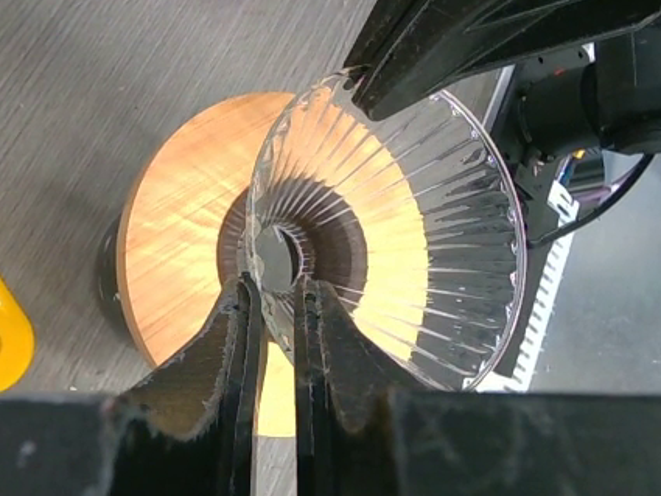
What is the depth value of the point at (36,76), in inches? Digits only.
11.8
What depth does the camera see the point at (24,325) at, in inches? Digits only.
9.3
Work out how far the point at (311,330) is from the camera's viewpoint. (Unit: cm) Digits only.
10.9
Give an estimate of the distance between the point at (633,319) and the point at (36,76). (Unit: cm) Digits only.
51.9
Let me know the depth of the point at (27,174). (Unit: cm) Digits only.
29.5
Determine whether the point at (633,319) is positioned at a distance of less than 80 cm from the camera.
Yep
